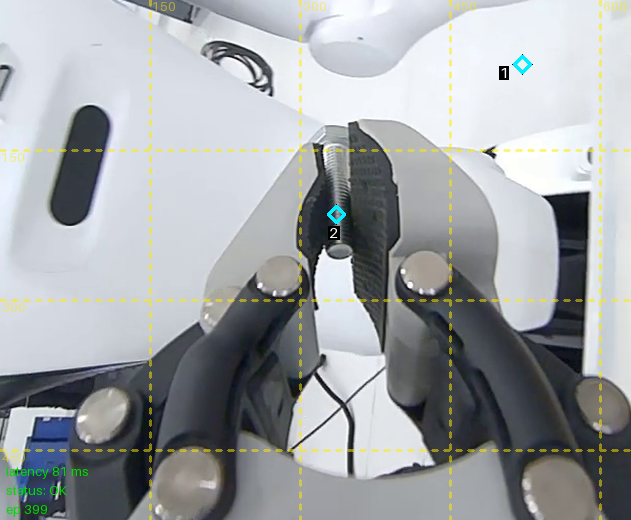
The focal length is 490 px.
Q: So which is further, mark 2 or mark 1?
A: mark 1
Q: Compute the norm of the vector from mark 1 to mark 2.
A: around 57.2 inches
